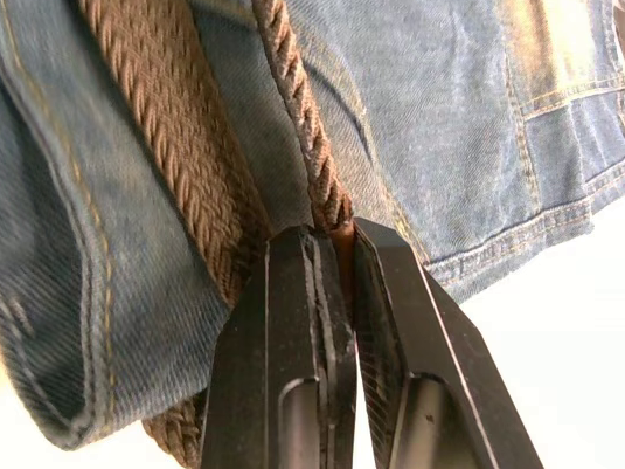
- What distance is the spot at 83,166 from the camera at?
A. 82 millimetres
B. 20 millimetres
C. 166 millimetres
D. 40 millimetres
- A
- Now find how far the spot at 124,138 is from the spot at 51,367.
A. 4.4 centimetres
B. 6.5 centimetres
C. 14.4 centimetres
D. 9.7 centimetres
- A
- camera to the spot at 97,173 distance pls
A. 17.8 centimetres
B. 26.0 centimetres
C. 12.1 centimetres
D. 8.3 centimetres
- D
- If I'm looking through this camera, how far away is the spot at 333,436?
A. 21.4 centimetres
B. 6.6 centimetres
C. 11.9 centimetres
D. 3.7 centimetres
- B
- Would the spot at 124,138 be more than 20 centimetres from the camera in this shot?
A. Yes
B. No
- B
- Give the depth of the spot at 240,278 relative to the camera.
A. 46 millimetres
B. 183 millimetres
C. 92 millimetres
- C
